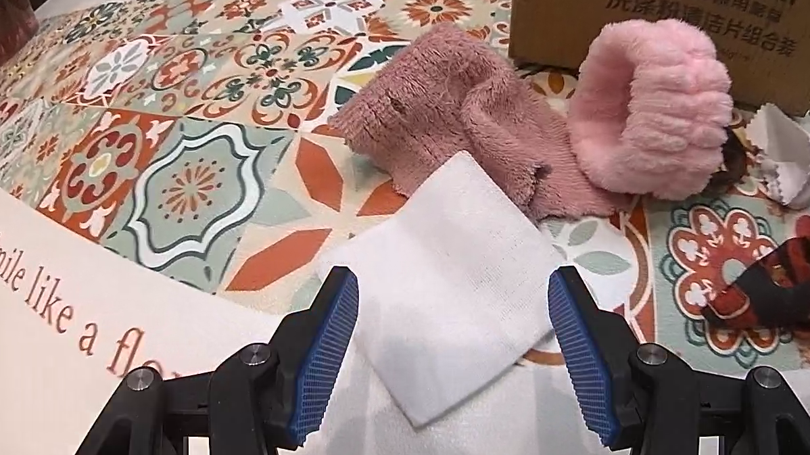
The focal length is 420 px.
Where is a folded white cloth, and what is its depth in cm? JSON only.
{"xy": [451, 291], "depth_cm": 15.1}
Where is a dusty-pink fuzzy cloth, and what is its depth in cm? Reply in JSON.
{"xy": [451, 109], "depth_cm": 18.3}
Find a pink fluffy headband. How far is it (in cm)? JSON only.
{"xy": [654, 115], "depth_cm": 14.7}
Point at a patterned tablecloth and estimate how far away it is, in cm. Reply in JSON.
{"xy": [140, 129], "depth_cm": 22.0}
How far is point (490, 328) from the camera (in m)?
0.142
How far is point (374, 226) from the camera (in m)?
0.178
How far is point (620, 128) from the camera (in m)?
0.180
